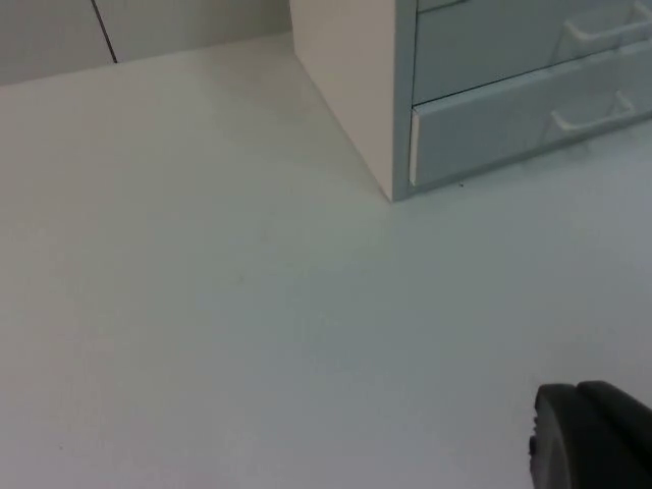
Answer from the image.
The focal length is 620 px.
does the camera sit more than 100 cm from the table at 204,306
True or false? False.
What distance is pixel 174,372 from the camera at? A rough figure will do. Approx. 45 cm.
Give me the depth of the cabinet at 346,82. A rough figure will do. Approx. 56 cm.
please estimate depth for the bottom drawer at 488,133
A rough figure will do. Approx. 52 cm.
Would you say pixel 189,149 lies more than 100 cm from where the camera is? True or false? False.
